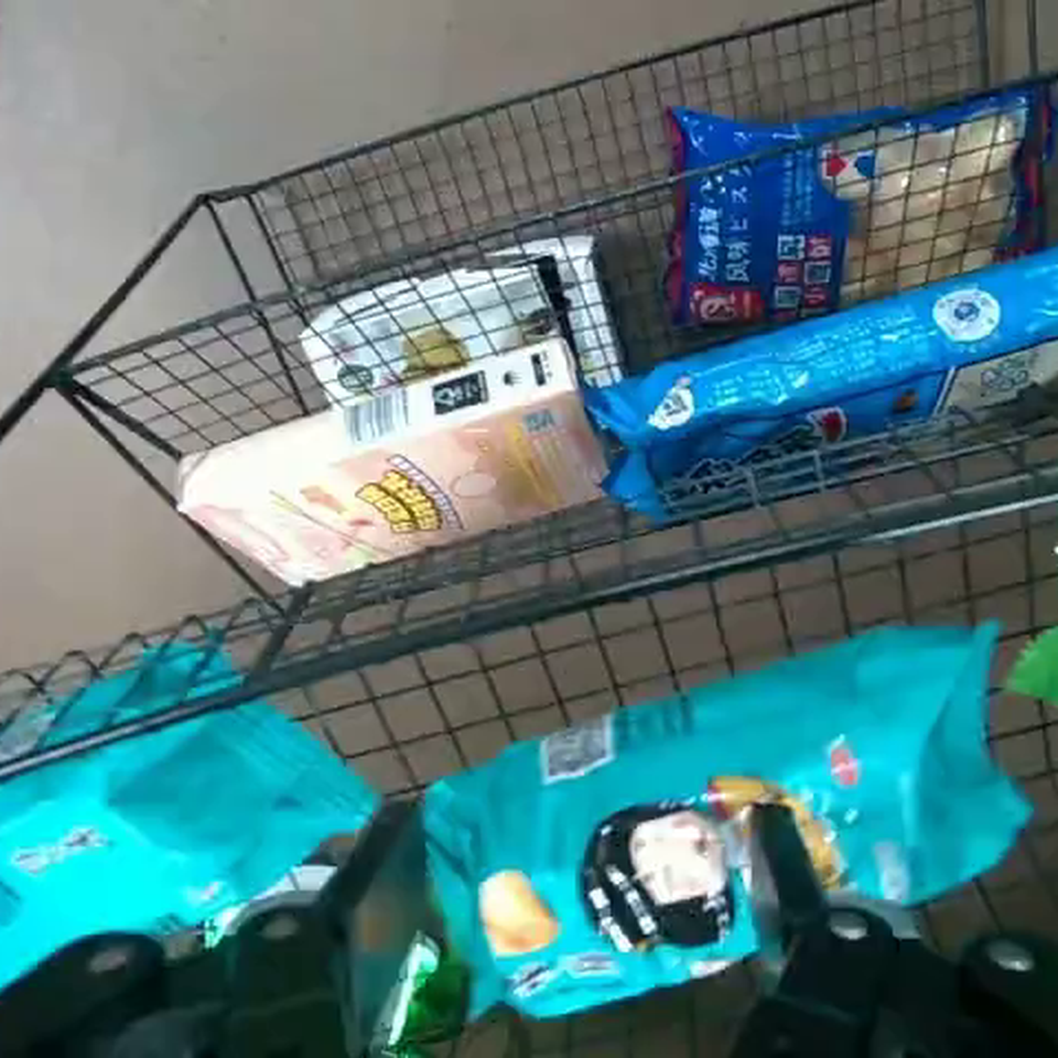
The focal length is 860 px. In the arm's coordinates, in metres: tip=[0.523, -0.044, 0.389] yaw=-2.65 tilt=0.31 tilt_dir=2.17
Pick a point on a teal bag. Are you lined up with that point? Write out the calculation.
Teal bag: at (704, 849)
Spot straight below the gripper: (594, 797)
Gap right in the image: about 0.020 m
Gap up in the image: about -0.005 m
Image right, in the arm's axes = (cos(yaw), sin(yaw)) = (cos(-2.65), sin(-2.65)) = (-0.882, -0.472)
Image up, in the arm's axes = (-sin(yaw), cos(yaw)) = (0.472, -0.882)
Move = gap right * image right + gap up * image up = 0.020 * (-0.882, -0.472) + (-0.005) * (0.472, -0.882) = (-0.020, -0.005) m
New position = tip + move = (0.523, -0.044) + (-0.020, -0.005) = (0.503, -0.049) m
Length of the move = sqrt((-0.020)^2 + (-0.005)^2) = 0.021 m
Lined up (within 0.02 m)? 0.021 >= 0.02, so no
